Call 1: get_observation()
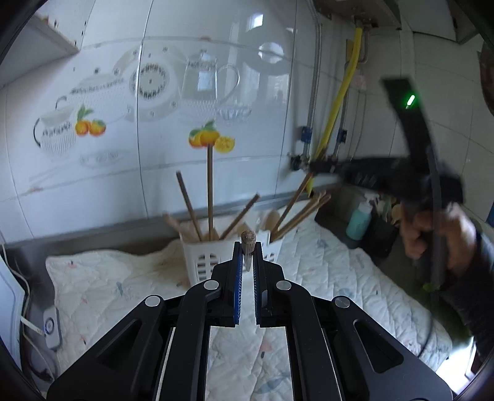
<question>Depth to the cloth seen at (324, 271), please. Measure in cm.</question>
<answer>42 cm</answer>
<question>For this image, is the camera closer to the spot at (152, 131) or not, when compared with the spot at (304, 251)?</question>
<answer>yes</answer>
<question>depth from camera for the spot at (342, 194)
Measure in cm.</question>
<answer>65 cm</answer>
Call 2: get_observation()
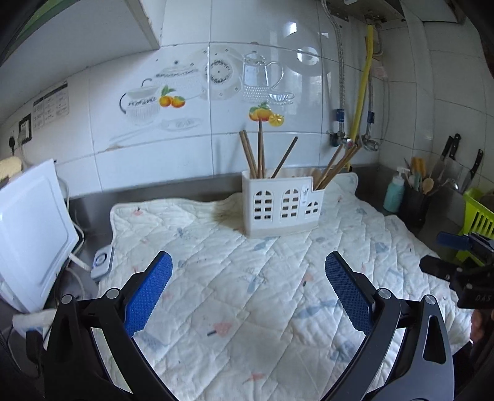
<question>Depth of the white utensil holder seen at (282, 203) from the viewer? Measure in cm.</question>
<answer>41 cm</answer>
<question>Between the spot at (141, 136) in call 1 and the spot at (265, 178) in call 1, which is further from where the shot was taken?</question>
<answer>the spot at (265, 178) in call 1</answer>
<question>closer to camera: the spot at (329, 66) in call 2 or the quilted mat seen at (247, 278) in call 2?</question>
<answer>the quilted mat seen at (247, 278) in call 2</answer>
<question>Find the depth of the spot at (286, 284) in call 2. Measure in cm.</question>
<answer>31 cm</answer>
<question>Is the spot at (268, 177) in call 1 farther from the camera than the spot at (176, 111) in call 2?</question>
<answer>yes</answer>
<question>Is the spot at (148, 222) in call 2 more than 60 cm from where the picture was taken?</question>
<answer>no</answer>
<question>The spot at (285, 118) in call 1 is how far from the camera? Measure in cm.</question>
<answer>43 cm</answer>
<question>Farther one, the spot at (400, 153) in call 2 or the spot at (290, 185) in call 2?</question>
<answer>the spot at (400, 153) in call 2</answer>
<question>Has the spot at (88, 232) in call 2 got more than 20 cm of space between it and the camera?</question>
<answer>yes</answer>
